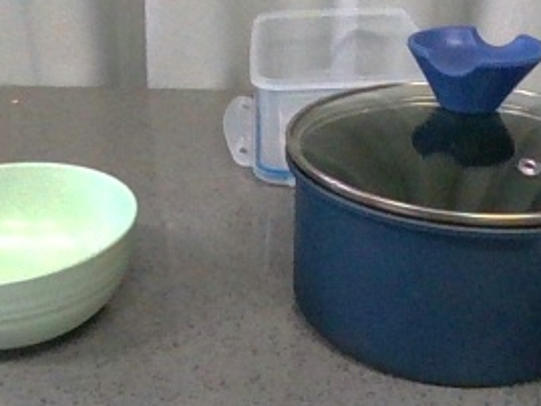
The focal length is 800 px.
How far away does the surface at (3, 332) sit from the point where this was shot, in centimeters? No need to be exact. 35 centimeters
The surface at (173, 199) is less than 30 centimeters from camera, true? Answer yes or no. no
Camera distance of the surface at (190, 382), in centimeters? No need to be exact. 36 centimeters
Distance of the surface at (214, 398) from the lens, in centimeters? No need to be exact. 35 centimeters
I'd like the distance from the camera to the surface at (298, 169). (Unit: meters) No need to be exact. 0.37 meters
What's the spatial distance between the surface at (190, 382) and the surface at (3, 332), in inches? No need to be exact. 3 inches
